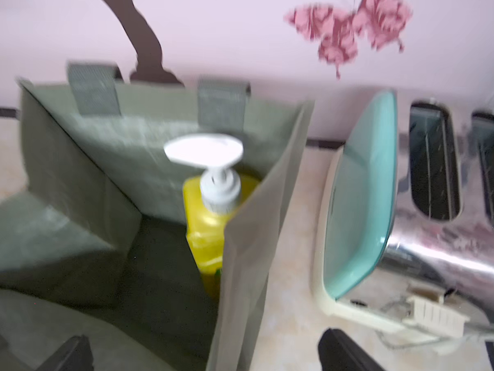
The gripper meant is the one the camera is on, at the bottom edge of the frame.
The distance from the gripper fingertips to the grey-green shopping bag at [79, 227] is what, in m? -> 0.22 m from the fingertips.
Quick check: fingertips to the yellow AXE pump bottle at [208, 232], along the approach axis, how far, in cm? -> Something like 15 cm.
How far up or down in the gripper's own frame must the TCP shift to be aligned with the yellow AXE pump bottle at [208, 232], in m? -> The up/down move of the end effector in its own frame that lines it up with the yellow AXE pump bottle at [208, 232] is 0.05 m down.
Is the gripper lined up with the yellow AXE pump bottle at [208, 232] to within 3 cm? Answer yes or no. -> No.
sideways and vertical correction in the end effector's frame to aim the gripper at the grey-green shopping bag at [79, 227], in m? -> The gripper should go 0.13 m to the left and 0.07 m down.
